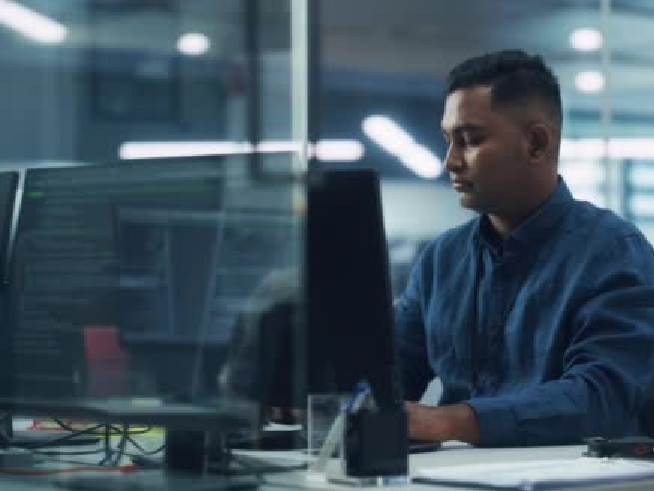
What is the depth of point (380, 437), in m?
2.232
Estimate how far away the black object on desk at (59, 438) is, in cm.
259.9
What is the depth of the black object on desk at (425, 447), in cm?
258.5
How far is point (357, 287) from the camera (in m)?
2.478
